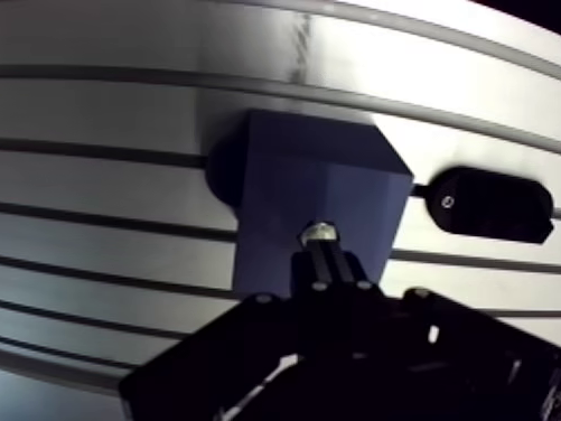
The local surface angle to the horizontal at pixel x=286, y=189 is 1 degree.
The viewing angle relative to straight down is 30 degrees.
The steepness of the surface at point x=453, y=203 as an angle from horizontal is 11 degrees.
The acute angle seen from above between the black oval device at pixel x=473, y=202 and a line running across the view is 2 degrees.
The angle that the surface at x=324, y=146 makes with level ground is 90 degrees.
